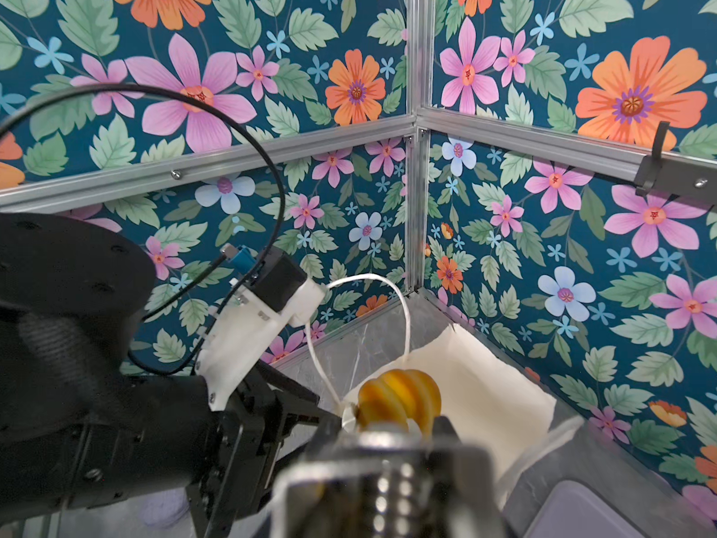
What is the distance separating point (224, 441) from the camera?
179 millimetres

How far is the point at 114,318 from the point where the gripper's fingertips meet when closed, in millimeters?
102

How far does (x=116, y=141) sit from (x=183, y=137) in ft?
0.24

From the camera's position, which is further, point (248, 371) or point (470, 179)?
point (470, 179)

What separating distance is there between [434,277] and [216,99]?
1.853ft

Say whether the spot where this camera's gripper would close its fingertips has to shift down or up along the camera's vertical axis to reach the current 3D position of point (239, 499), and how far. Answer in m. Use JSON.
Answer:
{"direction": "down", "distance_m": 0.073}

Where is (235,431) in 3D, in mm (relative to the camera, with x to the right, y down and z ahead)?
(-66, 84, 174)

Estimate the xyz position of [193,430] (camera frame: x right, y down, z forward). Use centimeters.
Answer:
(-8.9, 8.3, 17.6)

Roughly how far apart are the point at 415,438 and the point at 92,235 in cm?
15.5

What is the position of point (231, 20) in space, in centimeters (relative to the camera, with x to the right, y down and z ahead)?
(-16.6, -30.8, 40.4)

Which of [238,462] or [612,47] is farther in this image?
[612,47]

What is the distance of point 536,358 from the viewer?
0.55m

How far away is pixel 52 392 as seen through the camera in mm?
116

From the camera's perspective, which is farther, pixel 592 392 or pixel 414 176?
pixel 414 176

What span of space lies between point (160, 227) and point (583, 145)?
1.945 feet

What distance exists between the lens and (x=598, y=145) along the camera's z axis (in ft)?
1.08

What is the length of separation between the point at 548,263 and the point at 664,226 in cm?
15.8

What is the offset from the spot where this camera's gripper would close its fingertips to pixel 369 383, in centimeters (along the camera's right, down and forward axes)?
(-0.2, -0.7, 1.9)

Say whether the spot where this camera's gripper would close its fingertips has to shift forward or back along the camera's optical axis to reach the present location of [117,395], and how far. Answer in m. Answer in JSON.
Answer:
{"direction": "forward", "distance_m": 0.044}

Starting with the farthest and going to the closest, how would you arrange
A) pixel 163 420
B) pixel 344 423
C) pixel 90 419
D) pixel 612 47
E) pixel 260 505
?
pixel 612 47, pixel 260 505, pixel 163 420, pixel 90 419, pixel 344 423

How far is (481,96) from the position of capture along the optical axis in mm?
467

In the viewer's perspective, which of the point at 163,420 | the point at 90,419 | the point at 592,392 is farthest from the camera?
the point at 592,392

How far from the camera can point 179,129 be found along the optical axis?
0.43 metres

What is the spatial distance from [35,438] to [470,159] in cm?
57.8

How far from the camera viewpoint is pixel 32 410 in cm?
11.6

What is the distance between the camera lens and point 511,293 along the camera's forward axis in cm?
55.5

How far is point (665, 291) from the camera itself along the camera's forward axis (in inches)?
13.67
